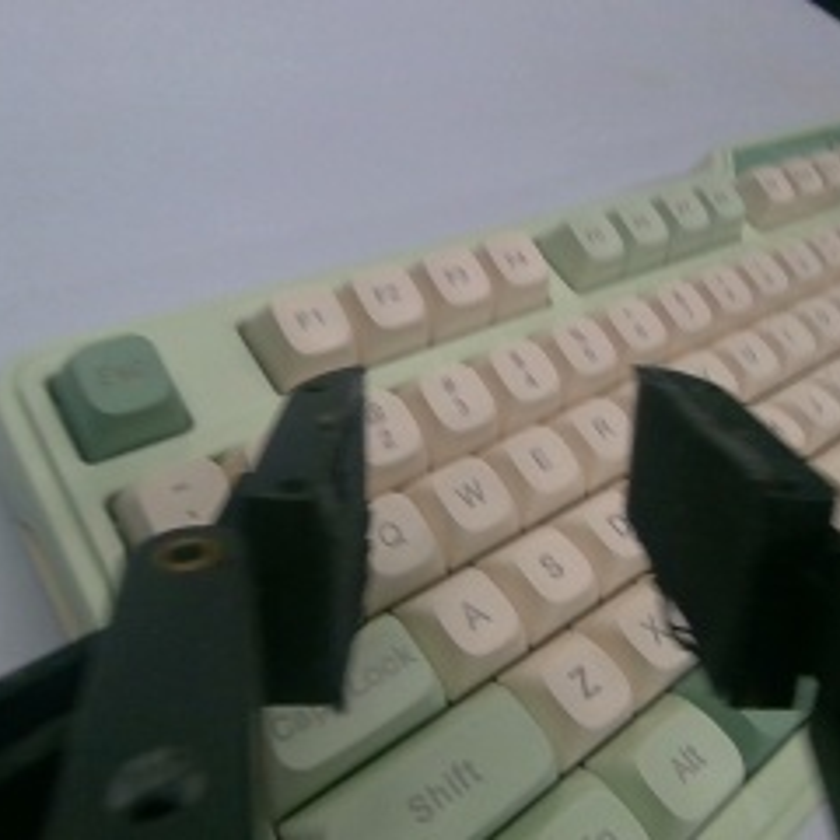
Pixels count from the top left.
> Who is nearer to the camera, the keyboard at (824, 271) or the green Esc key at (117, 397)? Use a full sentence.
Out of the keyboard at (824, 271) and the green Esc key at (117, 397), closest to the camera is the green Esc key.
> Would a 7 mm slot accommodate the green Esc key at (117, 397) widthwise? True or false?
False.
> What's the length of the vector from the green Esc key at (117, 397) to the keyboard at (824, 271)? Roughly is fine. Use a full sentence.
The distance of the green Esc key at (117, 397) from the keyboard at (824, 271) is about 201 mm.
